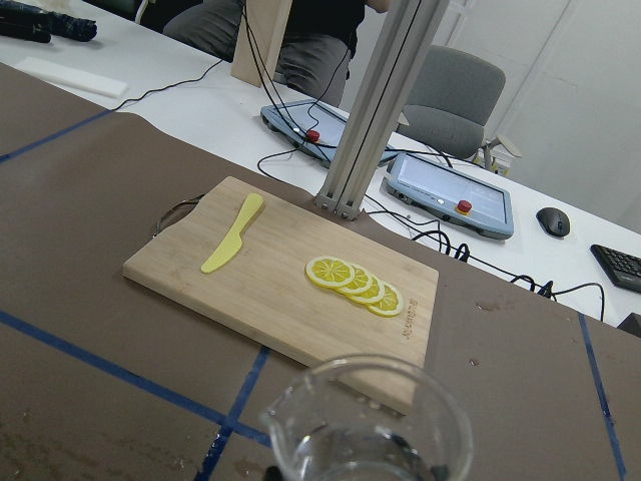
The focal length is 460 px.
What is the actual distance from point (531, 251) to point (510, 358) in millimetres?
521

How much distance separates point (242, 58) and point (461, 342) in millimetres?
1001

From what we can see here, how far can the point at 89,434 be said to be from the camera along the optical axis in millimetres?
356

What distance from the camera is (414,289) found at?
0.595 meters

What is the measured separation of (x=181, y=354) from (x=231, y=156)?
58.9cm

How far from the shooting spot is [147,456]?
0.357 meters

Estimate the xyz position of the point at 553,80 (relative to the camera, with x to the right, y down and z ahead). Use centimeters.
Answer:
(113.1, -77.3, 225.8)

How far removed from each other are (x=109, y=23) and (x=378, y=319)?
4.128ft

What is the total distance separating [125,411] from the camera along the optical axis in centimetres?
37.9

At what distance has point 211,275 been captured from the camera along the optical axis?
50.3 cm

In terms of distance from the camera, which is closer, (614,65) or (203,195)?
(203,195)

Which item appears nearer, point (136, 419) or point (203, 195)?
point (136, 419)

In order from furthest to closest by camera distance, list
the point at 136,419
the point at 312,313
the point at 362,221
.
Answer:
the point at 362,221 → the point at 312,313 → the point at 136,419

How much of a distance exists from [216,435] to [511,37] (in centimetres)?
236.3

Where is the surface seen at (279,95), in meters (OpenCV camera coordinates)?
(-0.116, -0.398, 1.286)

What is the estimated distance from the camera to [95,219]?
1.773 ft

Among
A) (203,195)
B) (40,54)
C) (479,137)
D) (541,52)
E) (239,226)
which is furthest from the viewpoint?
(541,52)

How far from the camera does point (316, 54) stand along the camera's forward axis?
1.463 m

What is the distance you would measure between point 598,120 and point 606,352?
2.059 metres

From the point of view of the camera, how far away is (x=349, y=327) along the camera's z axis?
50.7 centimetres

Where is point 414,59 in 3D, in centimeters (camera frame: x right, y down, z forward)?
(11.1, -21.5, 55.5)

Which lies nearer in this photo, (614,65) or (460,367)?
(460,367)

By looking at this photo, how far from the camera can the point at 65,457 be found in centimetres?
33.9
